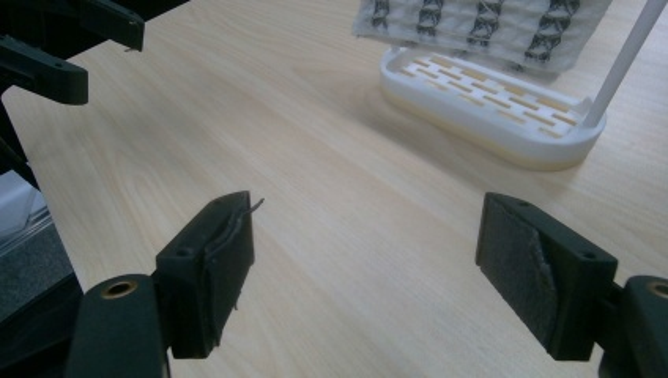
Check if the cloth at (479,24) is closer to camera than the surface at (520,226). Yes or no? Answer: no
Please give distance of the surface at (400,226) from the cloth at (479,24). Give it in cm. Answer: approximately 13.0 cm
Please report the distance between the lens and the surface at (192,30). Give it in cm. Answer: approximately 43.7 cm
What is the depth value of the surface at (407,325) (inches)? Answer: approximately 6.9 in
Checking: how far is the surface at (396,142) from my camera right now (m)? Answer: approximately 0.257 m
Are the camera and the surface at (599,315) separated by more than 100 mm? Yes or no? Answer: no
